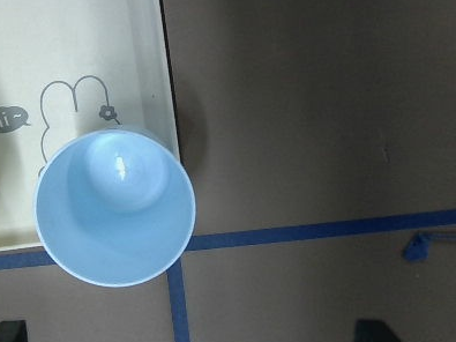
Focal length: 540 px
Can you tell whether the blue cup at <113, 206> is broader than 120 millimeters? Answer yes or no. no
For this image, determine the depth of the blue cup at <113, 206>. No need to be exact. ~34 centimeters
